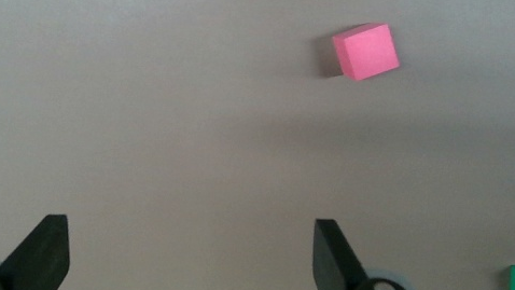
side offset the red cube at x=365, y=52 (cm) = right: 20
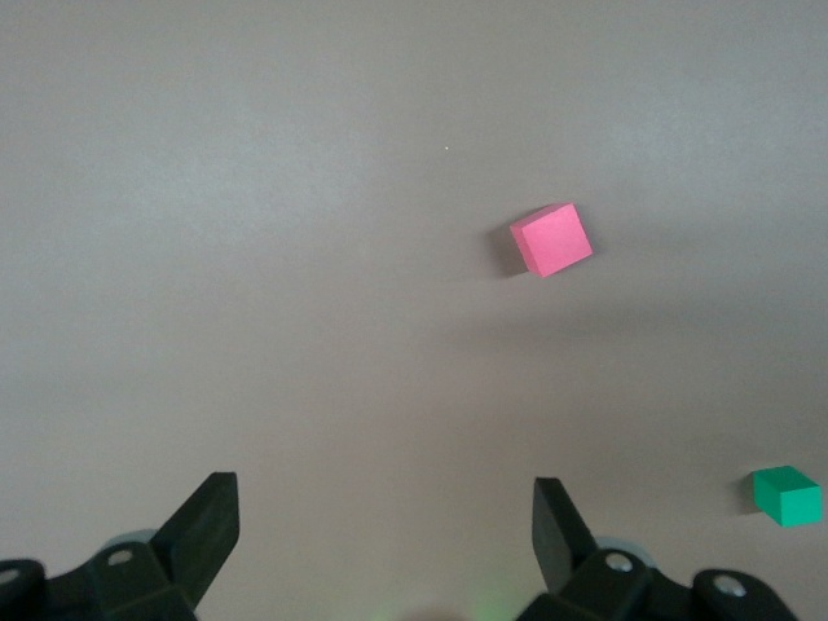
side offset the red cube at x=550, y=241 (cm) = right: 15
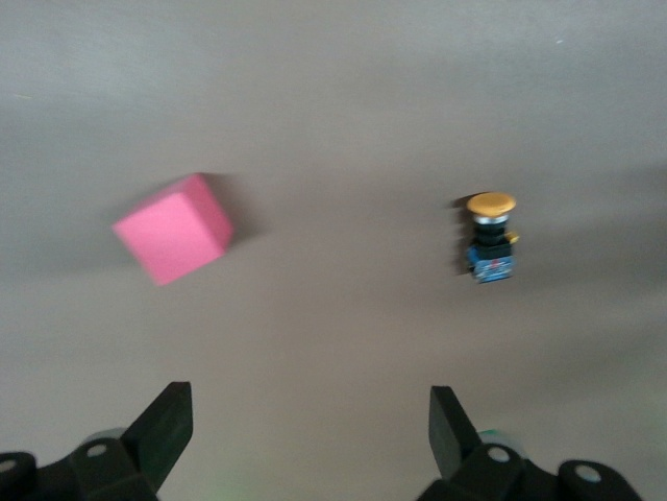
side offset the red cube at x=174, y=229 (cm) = left: 11
